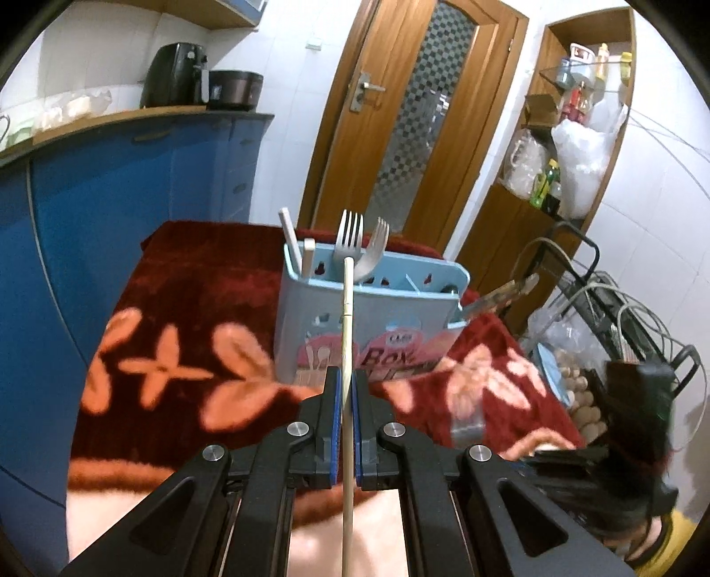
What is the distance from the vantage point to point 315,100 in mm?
1093

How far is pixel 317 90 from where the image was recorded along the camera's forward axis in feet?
3.471

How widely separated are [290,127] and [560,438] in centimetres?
155.5

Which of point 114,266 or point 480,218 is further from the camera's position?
point 480,218

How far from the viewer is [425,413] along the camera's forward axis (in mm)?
253

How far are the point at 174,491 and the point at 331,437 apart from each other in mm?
51

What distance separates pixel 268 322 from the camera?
0.968 ft

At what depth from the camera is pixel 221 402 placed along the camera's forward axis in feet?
0.658

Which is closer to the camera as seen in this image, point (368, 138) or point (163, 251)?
point (163, 251)

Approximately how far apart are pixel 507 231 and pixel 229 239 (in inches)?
41.08

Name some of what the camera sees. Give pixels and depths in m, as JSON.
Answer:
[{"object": "light-blue utensil box", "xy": [368, 311], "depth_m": 0.207}, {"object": "pale chopstick", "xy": [347, 337], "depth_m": 0.124}]

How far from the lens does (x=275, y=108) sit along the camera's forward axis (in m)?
1.115

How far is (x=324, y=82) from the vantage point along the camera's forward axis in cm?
103.2

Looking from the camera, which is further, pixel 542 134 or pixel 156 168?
pixel 542 134

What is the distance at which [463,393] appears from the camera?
0.284 m

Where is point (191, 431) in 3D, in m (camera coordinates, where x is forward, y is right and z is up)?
(0.172, -0.124, -0.099)

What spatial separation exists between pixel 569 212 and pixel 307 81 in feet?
4.219

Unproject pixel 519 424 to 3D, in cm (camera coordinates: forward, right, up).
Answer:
(26.1, 20.6, -14.6)
